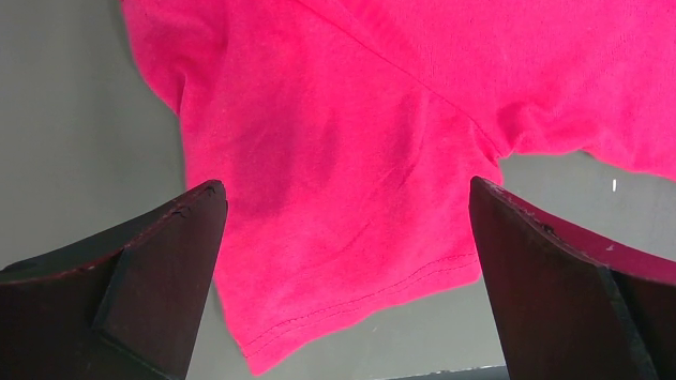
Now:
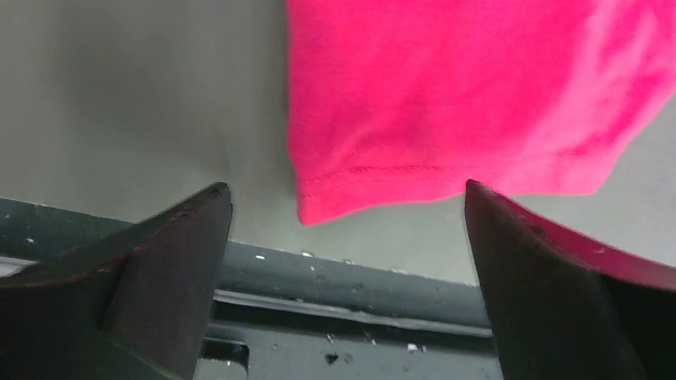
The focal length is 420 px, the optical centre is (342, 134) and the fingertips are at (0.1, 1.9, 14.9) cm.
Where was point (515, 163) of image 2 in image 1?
[403, 280]
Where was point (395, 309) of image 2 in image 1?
out of view
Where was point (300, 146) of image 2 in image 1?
[234, 323]
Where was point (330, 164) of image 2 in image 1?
[261, 327]
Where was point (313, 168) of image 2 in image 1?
[249, 335]
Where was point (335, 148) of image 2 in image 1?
[260, 315]
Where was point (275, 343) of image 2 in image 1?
out of view
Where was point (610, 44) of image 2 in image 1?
[440, 181]
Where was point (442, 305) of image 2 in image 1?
out of view
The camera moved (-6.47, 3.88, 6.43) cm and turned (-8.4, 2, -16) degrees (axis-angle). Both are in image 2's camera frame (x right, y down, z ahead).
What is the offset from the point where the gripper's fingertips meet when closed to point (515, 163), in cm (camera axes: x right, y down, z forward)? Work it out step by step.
In image 1: (403, 280)
Lens distortion: small
Without the rotation = (403, 280) rotated by (8.4, -2, 16) degrees = (354, 223)
Shift in x = 354 − 515 = -161 px
Pixels from centre = 354 − 342 = 12 px
Depth = (focal length × move right − pixels from centre × move ahead) / shift = (420 × (-6.47) − 12 × 6.43) / (-161) = (-2717.4 − 77.16) / (-161) = -2794.56 / (-161) = 17.4 cm
Right of the camera = (x − centre x) × depth / focal length = (515 − 342) × 17.4 / 420 = 7.2 cm
Down from the camera = (y − centre y) × depth / focal length = (163 − 134) × 17.4 / 420 = 1.2 cm
Offset = (right, down, depth) − fingertips = (7.2, 1.2, 17.4) − (0.1, 1.9, 14.9) = (7.1, -0.7, 2.5) cm
Would closing now pinch that exact spot? no
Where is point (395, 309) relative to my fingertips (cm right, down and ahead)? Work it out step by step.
In image 1: out of view, so can't triangulate
Estimated depth ≈ 19.9 cm
Right of the camera = (x − centre x) × depth / focal length = (395 − 342) × 19.9 / 420 = 2.5 cm
Down from the camera = (y − centre y) × depth / focal length = (309 − 134) × 19.9 / 420 = 8.3 cm
Offset = (right, down, depth) − fingertips = (2.5, 8.3, 19.9) − (0.1, 1.9, 14.9) = (2.4, 6.4, 5.0) cm
Would closing now pinch that exact spot? no
